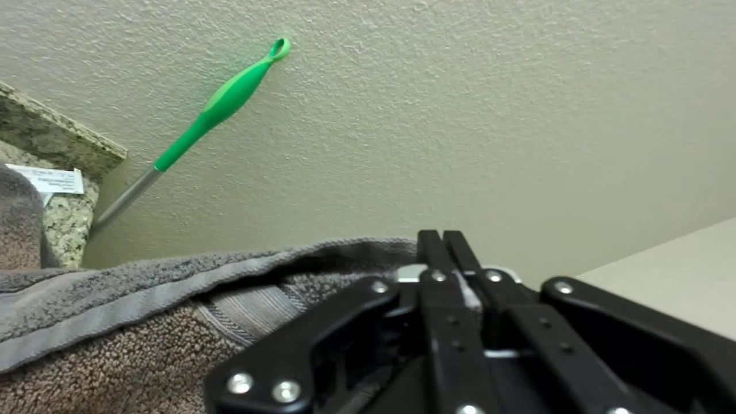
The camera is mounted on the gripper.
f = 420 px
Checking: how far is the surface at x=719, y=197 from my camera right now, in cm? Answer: 93.4 cm
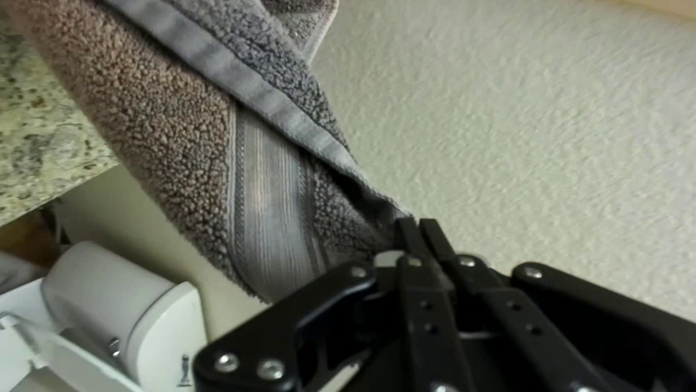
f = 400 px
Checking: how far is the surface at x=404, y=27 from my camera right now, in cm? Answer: 41.7 cm
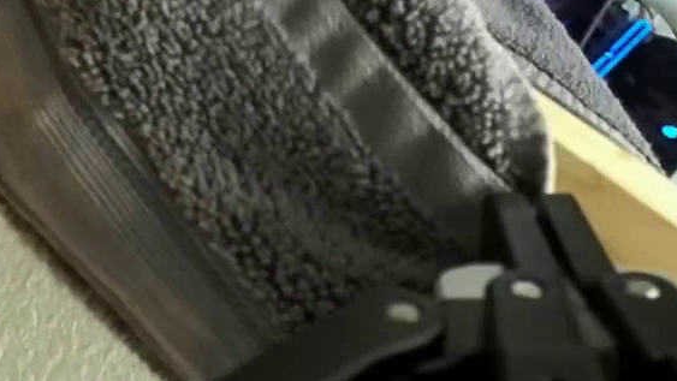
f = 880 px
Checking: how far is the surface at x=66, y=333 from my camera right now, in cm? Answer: 43.7 cm
